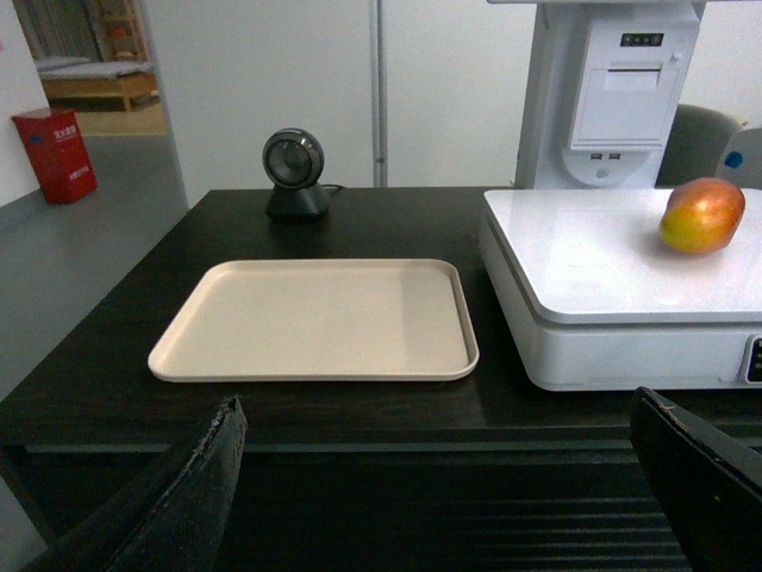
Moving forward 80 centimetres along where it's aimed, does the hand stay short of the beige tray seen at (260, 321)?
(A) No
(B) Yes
(A)

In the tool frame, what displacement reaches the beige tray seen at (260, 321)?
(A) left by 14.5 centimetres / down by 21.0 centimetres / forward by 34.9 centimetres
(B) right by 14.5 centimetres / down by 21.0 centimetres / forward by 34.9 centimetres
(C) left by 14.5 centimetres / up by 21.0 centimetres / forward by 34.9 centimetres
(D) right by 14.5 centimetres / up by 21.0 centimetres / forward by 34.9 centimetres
(A)

